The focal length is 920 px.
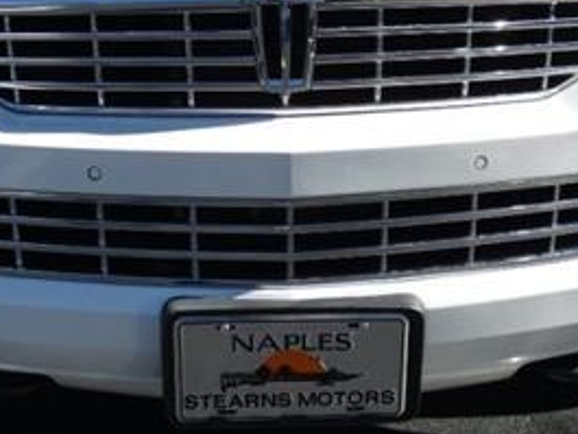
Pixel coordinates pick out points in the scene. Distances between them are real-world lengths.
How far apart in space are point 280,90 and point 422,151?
28cm

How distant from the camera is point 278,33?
1.69m

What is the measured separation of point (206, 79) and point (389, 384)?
66 cm

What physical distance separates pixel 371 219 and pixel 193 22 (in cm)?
50

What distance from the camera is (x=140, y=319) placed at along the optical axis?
1.69 m

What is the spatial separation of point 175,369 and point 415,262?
19.4 inches

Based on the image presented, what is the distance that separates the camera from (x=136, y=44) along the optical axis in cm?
172

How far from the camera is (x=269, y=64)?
1.70 metres

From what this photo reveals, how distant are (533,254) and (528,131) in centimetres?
26

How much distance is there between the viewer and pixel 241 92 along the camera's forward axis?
1722mm

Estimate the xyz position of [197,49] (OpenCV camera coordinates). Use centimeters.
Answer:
(-17, -32, 172)

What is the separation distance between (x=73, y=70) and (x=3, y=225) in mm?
323

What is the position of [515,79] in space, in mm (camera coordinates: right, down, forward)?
(453, -276, 1832)

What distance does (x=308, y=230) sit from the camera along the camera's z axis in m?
1.70

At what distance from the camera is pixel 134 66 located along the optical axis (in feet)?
5.64

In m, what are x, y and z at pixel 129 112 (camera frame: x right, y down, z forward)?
(-0.30, -0.20, 1.72)

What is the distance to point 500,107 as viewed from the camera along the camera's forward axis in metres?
1.79

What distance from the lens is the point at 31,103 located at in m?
1.76
